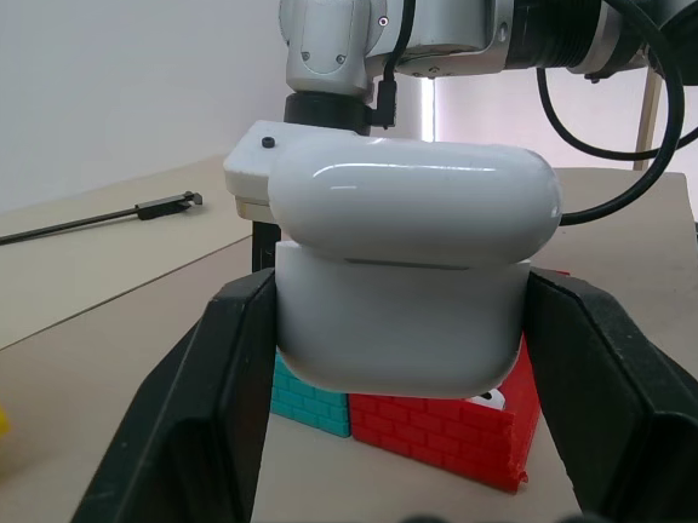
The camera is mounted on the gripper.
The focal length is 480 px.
Question: From the viewpoint of this shot, is the surface at (367, 409) under 100 millimetres away?
Answer: no

Question: Pick the nearer of the surface at (430, 252) and the surface at (232, 168).
Answer: surface at (430, 252)

Question: depth of the surface at (286, 309)
Measure in millimetres. Digits only.
Answer: 94

